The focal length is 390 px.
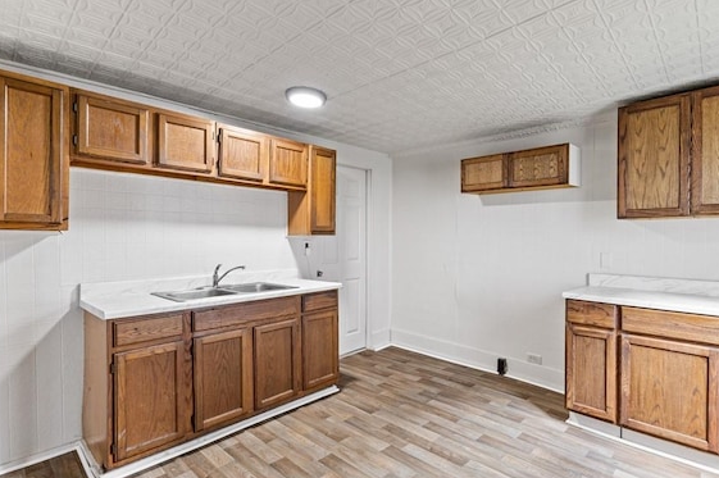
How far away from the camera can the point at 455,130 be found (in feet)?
12.2

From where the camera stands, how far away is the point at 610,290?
2996mm

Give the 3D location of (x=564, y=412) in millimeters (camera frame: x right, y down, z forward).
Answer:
(1607, 1352, 2997)

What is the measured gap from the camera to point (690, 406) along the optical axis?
2292mm

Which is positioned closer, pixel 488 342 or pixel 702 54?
pixel 702 54

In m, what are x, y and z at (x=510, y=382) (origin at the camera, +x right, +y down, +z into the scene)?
(1.43, 1.35, 3.62)

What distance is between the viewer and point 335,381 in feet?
11.4

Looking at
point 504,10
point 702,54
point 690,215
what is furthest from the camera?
point 690,215

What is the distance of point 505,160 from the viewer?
3513 millimetres

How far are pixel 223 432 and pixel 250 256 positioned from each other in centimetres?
142

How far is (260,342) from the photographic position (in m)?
2.93

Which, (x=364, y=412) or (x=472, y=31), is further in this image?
(x=364, y=412)

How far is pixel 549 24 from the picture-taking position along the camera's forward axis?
1.85 m

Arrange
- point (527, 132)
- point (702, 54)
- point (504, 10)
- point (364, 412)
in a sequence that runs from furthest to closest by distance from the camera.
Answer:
point (527, 132) > point (364, 412) > point (702, 54) > point (504, 10)

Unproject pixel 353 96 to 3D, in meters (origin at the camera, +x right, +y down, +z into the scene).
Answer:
(-0.04, -1.05, 2.89)

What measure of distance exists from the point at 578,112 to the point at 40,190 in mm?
3694

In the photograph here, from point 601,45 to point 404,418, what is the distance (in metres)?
2.73

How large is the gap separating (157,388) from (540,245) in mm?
3265

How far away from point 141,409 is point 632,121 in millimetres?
3725

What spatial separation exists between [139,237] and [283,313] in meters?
1.17

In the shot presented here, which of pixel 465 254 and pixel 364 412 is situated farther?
pixel 465 254

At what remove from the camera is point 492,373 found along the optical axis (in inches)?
153

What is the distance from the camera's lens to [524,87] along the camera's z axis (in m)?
2.64
